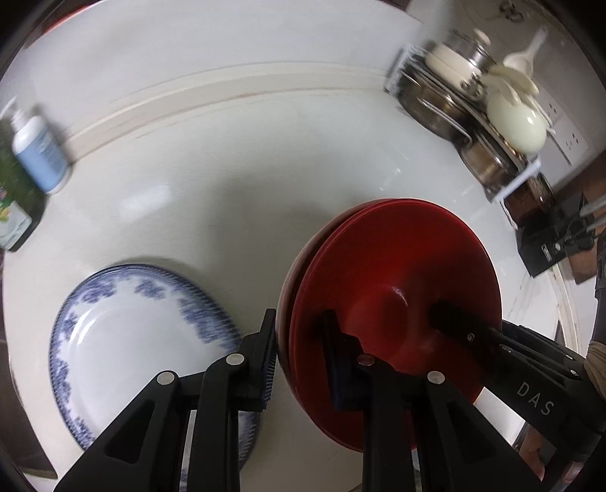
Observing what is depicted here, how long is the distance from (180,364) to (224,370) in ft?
0.435

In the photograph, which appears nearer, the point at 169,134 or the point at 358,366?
the point at 358,366

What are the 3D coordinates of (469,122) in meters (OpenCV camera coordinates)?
(0.393, -0.313, 0.367)

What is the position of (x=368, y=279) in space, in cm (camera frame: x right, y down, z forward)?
(4.3, 1.4, 14.3)

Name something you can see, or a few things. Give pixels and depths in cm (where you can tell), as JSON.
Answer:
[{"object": "pale blue pump bottle", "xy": [38, 151]}, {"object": "black box", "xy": [549, 246]}, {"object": "white rack", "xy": [519, 182]}, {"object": "blue-and-white plate", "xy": [144, 341], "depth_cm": 16.9}, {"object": "white countertop", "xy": [227, 189], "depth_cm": 25.1}, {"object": "cream lid", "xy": [515, 125]}]

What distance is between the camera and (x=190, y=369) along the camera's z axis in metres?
0.162

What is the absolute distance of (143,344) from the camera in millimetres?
168

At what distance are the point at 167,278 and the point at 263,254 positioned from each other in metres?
0.097

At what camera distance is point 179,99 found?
0.882 ft

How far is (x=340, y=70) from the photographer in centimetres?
37.2

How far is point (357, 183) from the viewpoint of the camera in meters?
0.297

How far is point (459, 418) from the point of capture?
0.148 feet

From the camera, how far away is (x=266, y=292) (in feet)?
0.707

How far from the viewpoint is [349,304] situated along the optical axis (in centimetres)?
14.2

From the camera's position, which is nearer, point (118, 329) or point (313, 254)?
point (313, 254)

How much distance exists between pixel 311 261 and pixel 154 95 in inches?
14.55

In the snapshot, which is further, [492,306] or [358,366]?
[492,306]

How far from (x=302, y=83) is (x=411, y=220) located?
40.8 centimetres
